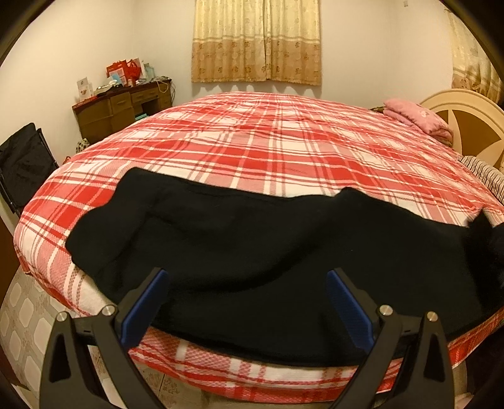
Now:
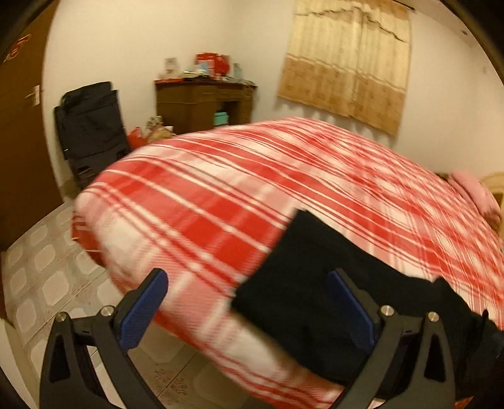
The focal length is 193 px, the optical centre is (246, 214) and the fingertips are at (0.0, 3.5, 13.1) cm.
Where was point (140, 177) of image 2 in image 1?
[42, 195]
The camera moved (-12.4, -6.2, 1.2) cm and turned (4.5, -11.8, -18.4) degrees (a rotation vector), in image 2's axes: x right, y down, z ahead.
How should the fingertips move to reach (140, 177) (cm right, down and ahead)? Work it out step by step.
Same point in image 1: (42, 195)
Lens distortion: too large to triangulate
Depth ~ 24.5 cm
Right of the camera ~ -15.3 cm
Down from the camera ~ -5.4 cm
From the fingertips = (right, down, depth) - fingertips = (-15.3, -5.4, 24.5) - (0.0, 3.5, 13.1) = (-15.3, -8.9, 11.4) cm
Between the fingers? no
